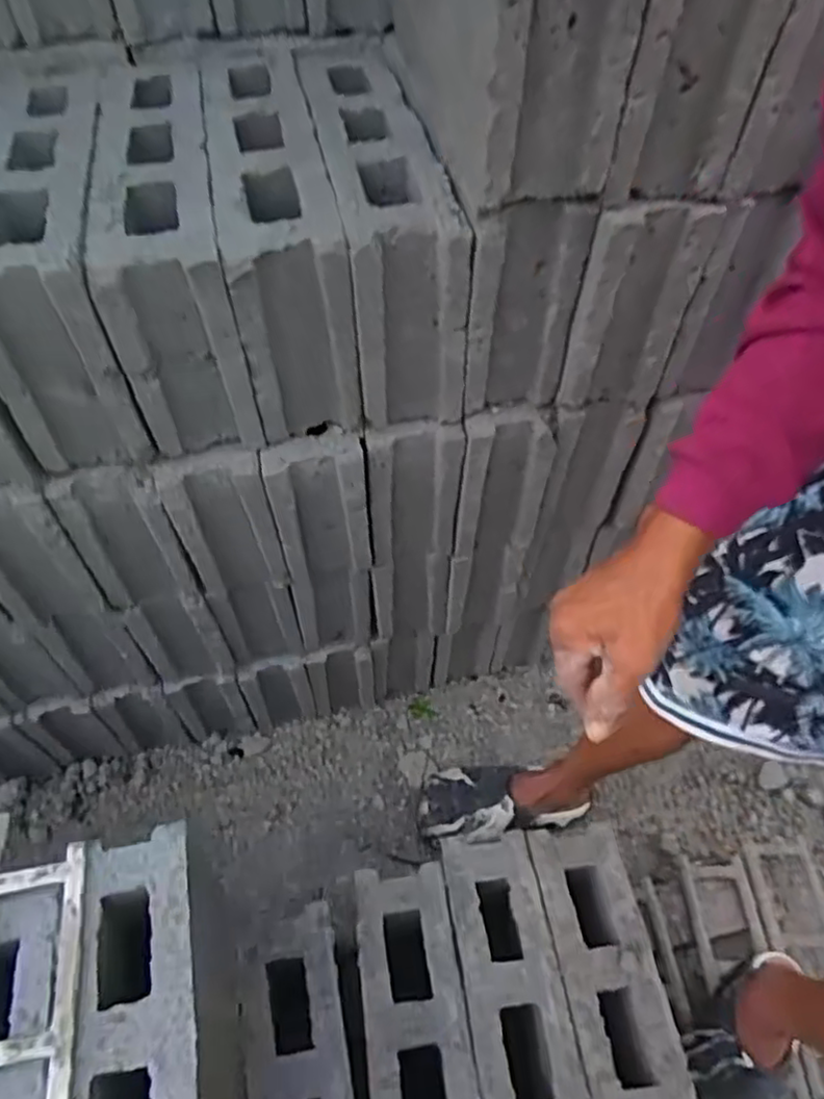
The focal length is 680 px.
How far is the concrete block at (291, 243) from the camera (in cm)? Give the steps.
Edge pixels: (240, 50), (324, 422)
Physical size ≈ 37.7 cm
Apparent size = sqrt((324 - 240)^2 + (422 - 50)^2) = 381 px
Depth = focal length * physical size / apparent size = 680 * 37.7 / 381 = 67.3 cm
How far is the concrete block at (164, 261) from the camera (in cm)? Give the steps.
Edge pixels: (125, 70), (191, 452)
Physical size ≈ 37.4 cm
Apparent size = sqrt((191 - 125)^2 + (452 - 70)^2) = 388 px
Depth = focal length * physical size / apparent size = 680 * 37.4 / 388 = 65.5 cm
